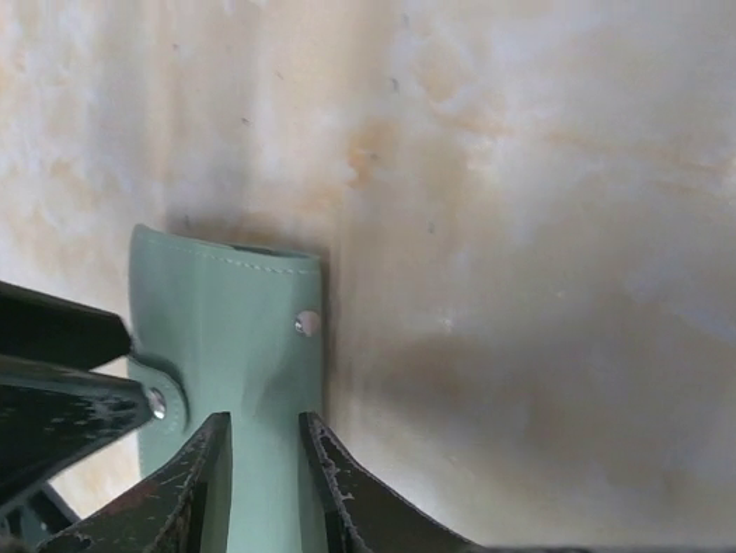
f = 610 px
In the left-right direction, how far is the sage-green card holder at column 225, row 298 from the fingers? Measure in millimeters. 11 mm to the left, more or less.
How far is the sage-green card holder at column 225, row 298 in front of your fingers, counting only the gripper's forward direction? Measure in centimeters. Estimated 3.1 cm.
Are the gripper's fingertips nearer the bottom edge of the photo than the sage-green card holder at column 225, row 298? Yes.
